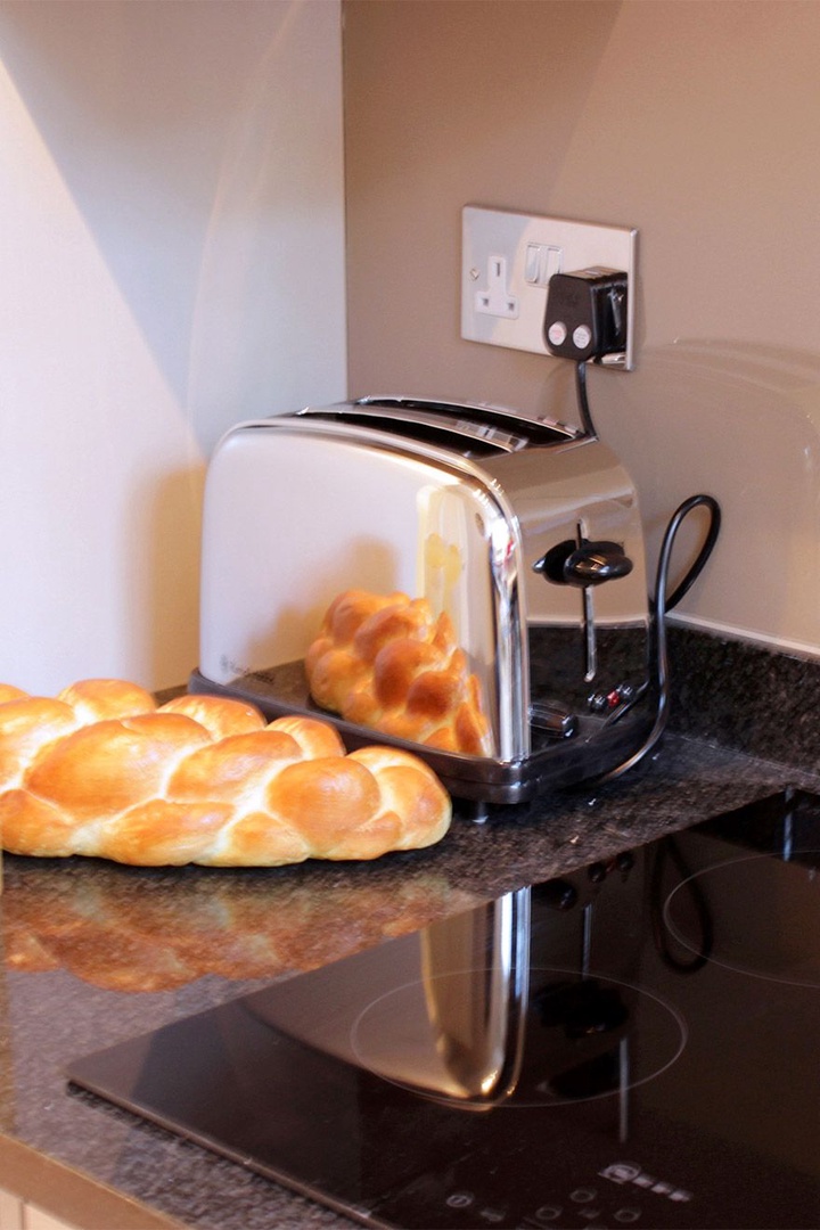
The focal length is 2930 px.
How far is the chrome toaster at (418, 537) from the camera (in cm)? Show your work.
Opposite edges: (200, 601), (649, 601)
Physical size ~ 24.1 cm
Size in pixels = 649 - 200 = 449 px
Distance from the camera = focal length * physical size / size in pixels = 2930 * 24.1 / 449 = 157.3 cm
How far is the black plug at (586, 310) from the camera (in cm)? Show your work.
Opposite edges: (585, 269), (585, 362)
Physical size ~ 5.2 cm
Size in pixels = 362 - 269 = 93 px
Distance from the camera = focal length * physical size / size in pixels = 2930 * 5.2 / 93 = 163.8 cm
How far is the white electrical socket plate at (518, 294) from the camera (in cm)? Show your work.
Opposite edges: (461, 288), (635, 288)
Physical size ~ 10.1 cm
Size in pixels = 635 - 461 = 174 px
Distance from the camera = focal length * physical size / size in pixels = 2930 * 10.1 / 174 = 170.1 cm
